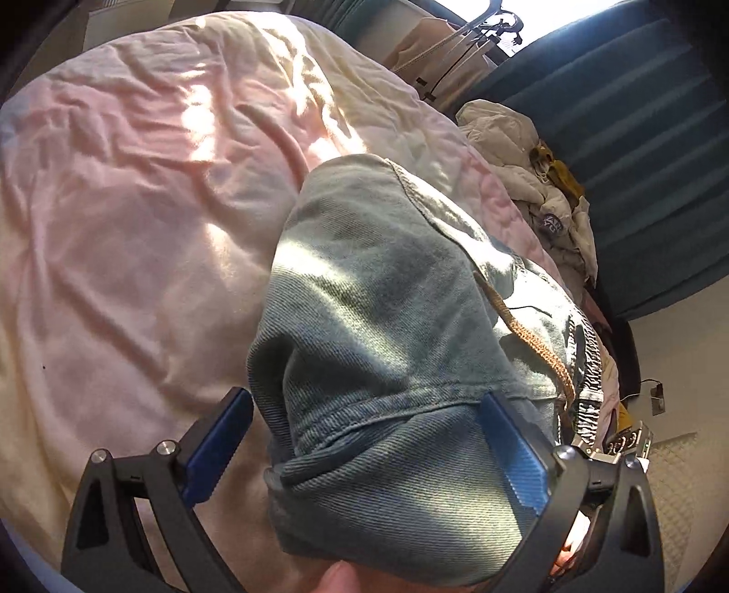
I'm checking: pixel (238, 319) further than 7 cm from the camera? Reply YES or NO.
YES
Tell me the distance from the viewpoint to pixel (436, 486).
8 cm
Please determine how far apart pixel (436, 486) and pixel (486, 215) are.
38 cm
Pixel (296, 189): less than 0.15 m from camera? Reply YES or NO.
NO
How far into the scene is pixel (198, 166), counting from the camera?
14 cm
